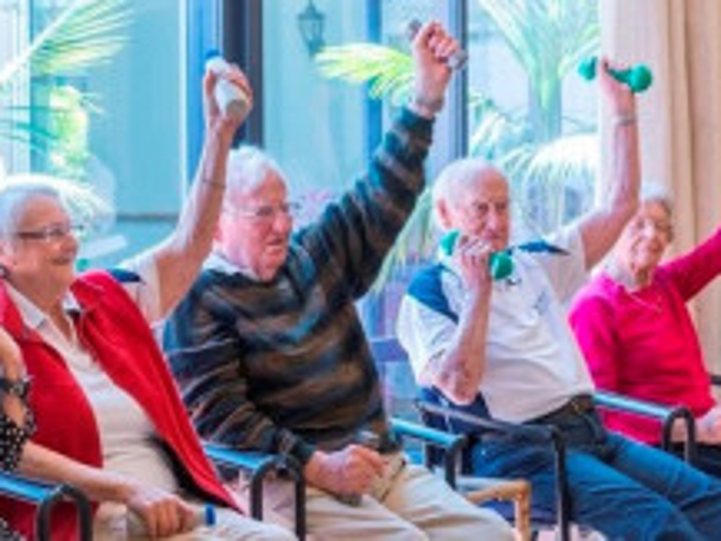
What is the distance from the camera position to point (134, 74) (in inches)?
243

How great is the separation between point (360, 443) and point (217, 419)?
31 centimetres

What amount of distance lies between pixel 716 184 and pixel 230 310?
1974 millimetres

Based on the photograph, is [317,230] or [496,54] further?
[496,54]

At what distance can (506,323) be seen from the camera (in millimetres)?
4955

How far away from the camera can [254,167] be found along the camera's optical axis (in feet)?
14.6

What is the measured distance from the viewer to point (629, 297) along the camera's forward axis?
17.3 ft

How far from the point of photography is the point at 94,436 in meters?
3.91

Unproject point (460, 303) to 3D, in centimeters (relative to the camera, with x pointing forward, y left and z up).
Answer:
(486, -20, -7)

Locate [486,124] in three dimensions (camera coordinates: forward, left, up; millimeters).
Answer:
(6317, -328, 380)

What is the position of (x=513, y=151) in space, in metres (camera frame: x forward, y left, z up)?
(6.35, -0.40, 0.31)

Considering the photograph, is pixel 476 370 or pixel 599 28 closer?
pixel 476 370

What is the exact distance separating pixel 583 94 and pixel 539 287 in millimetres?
1426

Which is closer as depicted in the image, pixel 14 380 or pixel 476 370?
pixel 14 380

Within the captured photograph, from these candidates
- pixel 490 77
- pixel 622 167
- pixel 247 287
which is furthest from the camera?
pixel 490 77

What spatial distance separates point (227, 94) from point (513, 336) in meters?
0.99

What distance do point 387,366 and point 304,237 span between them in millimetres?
1524

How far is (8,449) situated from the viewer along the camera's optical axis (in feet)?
12.0

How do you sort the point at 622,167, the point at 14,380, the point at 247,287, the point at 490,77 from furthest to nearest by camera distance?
the point at 490,77
the point at 622,167
the point at 247,287
the point at 14,380

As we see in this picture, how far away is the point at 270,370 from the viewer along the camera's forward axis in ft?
14.5

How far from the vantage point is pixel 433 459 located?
16.3 ft

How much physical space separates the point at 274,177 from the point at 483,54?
6.41 ft

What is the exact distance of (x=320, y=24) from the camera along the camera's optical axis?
6305 mm
